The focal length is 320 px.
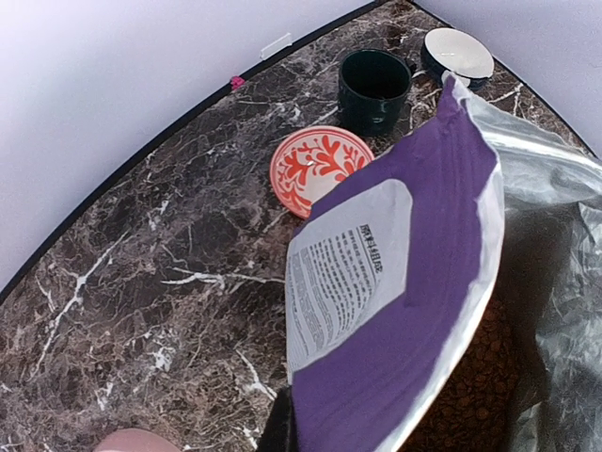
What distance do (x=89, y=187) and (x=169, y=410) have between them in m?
0.334

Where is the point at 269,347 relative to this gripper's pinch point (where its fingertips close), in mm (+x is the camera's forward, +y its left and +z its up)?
(247, 29, -79)

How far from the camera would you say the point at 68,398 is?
325 mm

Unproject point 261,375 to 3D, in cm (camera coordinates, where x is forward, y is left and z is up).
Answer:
(33.1, 3.5, -16.3)

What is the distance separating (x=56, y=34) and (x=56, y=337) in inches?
15.19

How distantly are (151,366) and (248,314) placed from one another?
0.139m

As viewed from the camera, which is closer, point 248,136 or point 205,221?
point 205,221

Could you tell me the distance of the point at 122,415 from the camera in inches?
12.54

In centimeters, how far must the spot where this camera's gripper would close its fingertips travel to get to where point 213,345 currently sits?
28.0

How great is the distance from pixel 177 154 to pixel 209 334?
0.799ft

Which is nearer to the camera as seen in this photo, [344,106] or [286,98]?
[344,106]

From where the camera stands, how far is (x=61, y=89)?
0.935ft

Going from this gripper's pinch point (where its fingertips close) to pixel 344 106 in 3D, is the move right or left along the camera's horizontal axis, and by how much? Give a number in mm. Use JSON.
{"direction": "right", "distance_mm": 61}

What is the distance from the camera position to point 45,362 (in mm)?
341

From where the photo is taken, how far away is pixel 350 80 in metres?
0.380

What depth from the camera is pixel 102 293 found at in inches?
14.49

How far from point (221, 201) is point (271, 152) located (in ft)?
0.301

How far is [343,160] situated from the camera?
14.74 inches

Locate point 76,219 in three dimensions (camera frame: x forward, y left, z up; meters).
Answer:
(0.404, 0.320, 0.011)

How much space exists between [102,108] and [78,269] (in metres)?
0.221

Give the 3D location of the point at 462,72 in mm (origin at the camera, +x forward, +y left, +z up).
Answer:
(371, -235, 215)

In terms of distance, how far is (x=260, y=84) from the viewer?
450mm

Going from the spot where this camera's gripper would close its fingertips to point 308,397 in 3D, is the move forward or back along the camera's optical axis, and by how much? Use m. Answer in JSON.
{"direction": "back", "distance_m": 0.022}

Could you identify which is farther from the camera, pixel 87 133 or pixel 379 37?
pixel 379 37

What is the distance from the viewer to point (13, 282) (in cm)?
37.9
